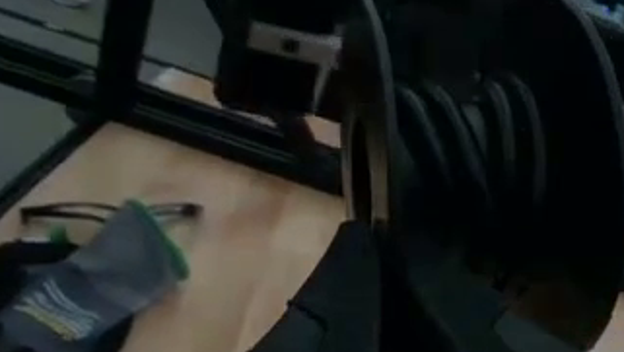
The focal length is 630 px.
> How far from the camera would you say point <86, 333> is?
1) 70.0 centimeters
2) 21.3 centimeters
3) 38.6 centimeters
3) 38.6 centimeters
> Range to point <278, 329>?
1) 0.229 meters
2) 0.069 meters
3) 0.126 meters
2) 0.069 meters
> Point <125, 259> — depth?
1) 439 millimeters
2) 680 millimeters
1) 439 millimeters
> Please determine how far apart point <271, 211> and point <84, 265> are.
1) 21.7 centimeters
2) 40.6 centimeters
1) 21.7 centimeters
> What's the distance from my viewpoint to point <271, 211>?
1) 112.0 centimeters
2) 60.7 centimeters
2) 60.7 centimeters
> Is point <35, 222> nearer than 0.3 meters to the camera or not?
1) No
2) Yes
1) No
